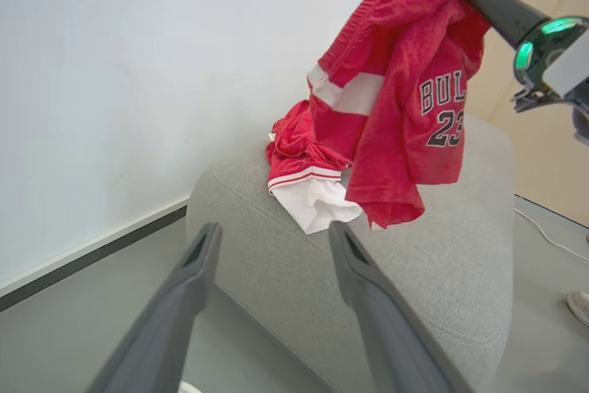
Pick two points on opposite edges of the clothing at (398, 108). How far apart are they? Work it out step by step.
Real size ≈ 13.7 cm
Endpoints: (310, 91), (464, 122)
Size in pixels = sqrt((464 - 310)^2 + (122 - 91)^2) = 157 px
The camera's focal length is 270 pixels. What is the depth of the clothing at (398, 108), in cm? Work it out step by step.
Distance = focal length * real size / size in pixels = 270 * 13.7 / 157 = 23.6 cm
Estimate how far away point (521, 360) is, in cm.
73.3
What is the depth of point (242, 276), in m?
0.470
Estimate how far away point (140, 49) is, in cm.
51.1
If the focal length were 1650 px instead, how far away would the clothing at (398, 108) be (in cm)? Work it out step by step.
Distance = focal length * real size / size in pixels = 1650 * 13.7 / 157 = 144.0 cm
